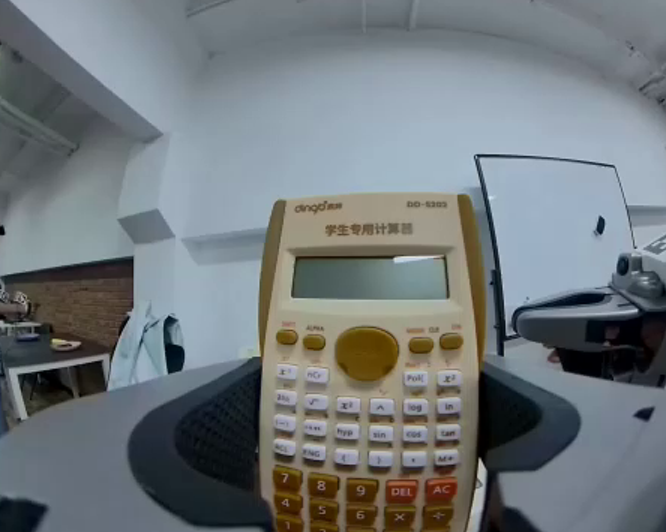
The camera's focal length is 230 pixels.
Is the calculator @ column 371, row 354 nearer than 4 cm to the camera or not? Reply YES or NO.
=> NO
